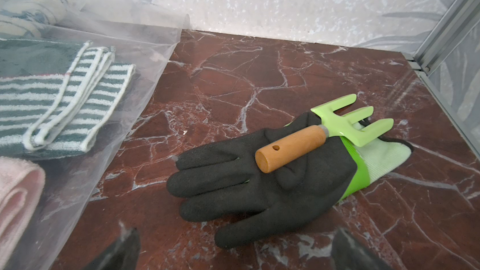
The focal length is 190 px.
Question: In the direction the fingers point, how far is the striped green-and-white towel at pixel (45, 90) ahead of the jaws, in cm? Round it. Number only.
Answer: 16

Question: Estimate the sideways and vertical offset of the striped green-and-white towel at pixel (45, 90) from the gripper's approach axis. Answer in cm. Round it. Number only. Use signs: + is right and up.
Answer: [-23, 2]

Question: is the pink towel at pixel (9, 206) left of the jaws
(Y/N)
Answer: Y.

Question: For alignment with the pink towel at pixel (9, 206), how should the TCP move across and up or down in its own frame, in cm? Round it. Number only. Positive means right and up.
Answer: [-18, -3]

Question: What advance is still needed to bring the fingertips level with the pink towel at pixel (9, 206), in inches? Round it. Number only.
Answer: 2

